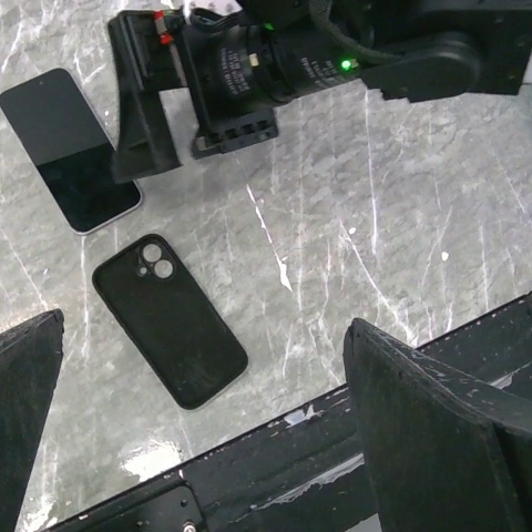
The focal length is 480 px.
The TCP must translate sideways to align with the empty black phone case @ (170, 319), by 4.2 centimeters to the left.
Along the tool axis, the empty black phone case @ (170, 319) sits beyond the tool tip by 15.5 centimeters.
